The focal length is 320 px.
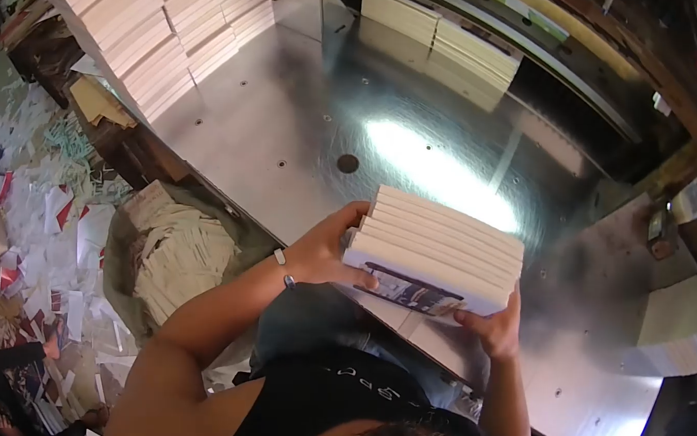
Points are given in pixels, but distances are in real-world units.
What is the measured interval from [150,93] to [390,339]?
664 mm

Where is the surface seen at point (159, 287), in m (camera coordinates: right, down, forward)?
(-0.455, 0.178, 0.669)

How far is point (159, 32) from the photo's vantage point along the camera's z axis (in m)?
0.427

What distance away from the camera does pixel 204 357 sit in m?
0.361

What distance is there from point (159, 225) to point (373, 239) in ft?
2.481

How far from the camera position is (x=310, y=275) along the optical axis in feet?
1.394

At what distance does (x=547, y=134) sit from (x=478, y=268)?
1.927ft

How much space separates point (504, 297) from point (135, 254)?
933mm

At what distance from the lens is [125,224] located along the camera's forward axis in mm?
753

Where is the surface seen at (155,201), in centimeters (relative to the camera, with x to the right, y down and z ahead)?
(-58.1, -4.4, 84.0)

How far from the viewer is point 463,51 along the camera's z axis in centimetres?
63.9

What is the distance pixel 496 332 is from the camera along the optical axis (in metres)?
0.387

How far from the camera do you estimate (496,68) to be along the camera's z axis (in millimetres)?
613

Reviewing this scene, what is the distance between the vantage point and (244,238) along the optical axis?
0.750 meters

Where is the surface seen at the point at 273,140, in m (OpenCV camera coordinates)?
(-0.219, -0.228, 0.902)

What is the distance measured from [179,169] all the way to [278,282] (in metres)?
0.664

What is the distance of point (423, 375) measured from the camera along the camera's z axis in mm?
536
